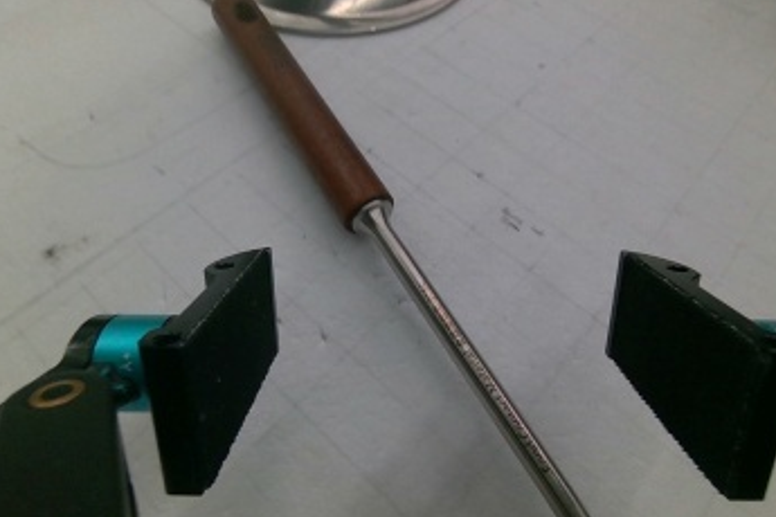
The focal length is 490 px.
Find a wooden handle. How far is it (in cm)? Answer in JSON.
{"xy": [345, 174], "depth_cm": 14.8}
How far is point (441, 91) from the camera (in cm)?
19.6
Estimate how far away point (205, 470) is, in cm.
7.2
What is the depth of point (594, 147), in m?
0.186
